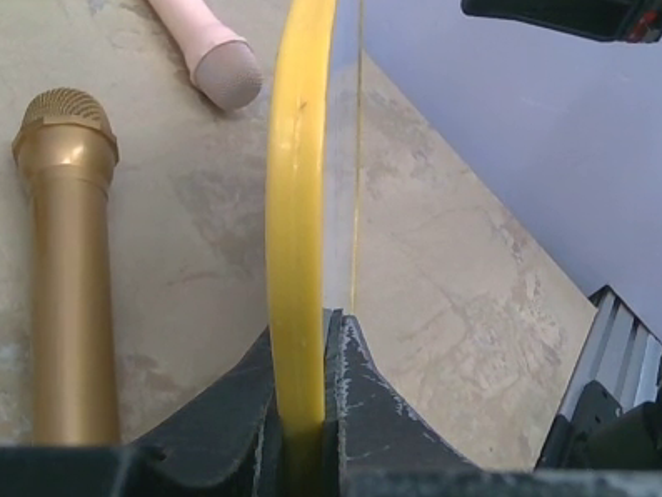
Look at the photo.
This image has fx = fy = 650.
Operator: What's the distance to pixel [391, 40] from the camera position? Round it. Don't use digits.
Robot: twenty-nine inches
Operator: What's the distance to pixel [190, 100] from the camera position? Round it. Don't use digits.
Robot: eighteen inches
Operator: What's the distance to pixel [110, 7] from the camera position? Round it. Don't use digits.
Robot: nineteen inches
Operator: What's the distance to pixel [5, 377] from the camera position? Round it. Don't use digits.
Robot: eleven inches
